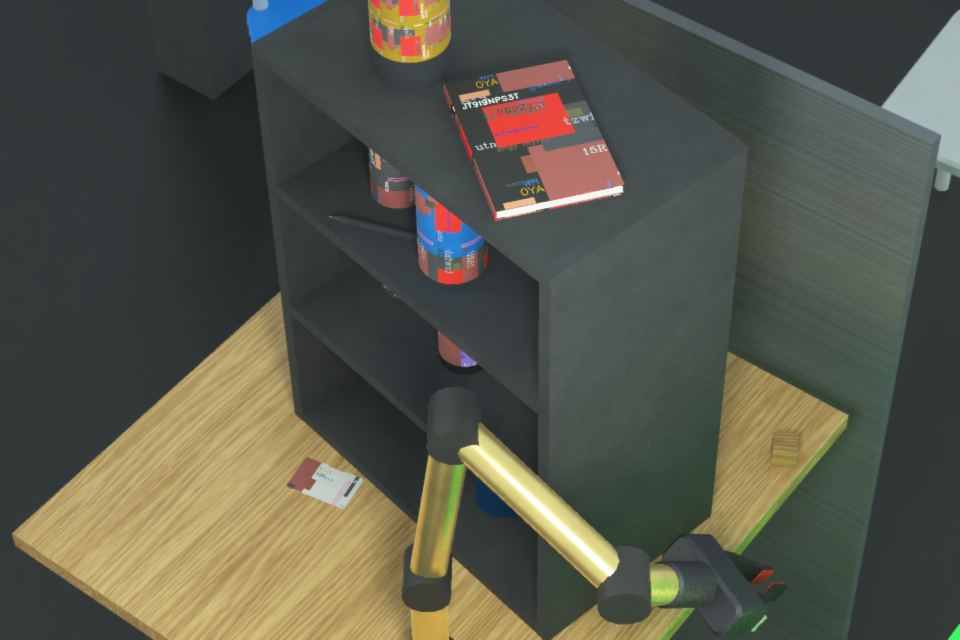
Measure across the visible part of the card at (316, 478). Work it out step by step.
True size ≈ 8.2 cm
Edges: (296, 471), (353, 493)
Size in pixels = sqrt((353 - 296)^2 + (493 - 471)^2) = 61 px
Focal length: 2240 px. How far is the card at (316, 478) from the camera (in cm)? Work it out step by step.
Distance from the camera = focal length * true size / size in pixels = 2240 * 8.2 / 61 = 301.1 cm
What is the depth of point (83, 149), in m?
4.647
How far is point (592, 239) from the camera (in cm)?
228.9
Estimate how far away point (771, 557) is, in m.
3.455
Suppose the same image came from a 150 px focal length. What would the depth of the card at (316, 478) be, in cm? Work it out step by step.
Distance from the camera = focal length * true size / size in pixels = 150 * 8.2 / 61 = 20.2 cm
